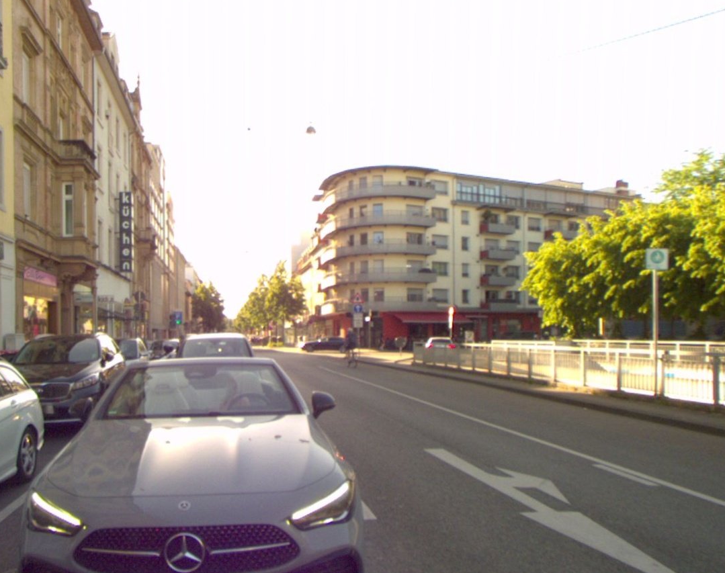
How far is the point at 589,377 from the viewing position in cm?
1612

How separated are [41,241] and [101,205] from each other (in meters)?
10.6

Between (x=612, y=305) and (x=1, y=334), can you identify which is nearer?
(x=1, y=334)

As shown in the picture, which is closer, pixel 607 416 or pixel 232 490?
pixel 232 490

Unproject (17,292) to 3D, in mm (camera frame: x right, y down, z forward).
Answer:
(-10787, 107, 17320)

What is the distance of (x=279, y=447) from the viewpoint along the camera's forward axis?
12.7ft

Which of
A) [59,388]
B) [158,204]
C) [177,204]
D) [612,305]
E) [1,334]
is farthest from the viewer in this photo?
[177,204]

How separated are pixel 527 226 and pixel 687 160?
26802mm

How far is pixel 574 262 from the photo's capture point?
3471cm

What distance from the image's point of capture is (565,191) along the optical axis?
78.4 m

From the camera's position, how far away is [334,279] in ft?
212

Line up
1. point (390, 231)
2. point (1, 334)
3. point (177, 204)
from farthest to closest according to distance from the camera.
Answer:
point (177, 204) → point (390, 231) → point (1, 334)

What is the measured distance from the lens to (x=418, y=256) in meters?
65.2

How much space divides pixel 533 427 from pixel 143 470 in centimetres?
943

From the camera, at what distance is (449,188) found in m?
68.4

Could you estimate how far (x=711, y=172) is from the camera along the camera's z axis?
51611 millimetres

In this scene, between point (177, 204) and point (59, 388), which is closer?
point (59, 388)

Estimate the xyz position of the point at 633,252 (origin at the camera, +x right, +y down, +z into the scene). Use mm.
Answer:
(12224, -1430, 32768)

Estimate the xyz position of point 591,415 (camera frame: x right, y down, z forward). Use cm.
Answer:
(453, 274, 1385)

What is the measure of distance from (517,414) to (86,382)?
340 inches

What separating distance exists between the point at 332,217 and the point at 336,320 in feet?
38.8

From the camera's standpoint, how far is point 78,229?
22.2 m

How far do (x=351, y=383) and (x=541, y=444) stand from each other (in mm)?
10923
